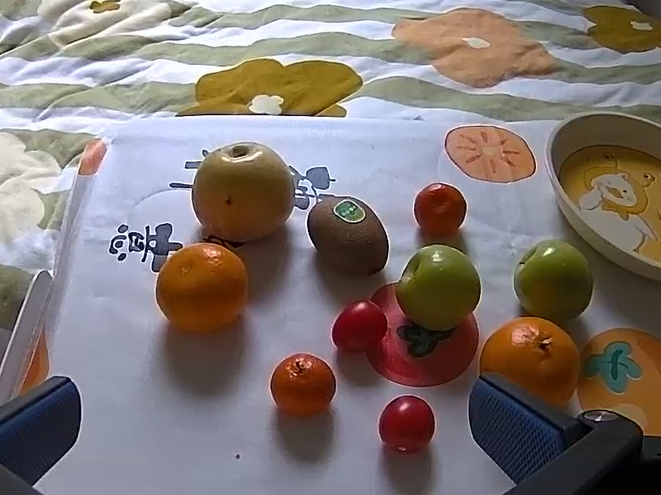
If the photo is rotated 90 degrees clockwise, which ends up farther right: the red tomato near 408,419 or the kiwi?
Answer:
the kiwi
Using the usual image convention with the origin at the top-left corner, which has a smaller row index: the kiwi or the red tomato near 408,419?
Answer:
the kiwi
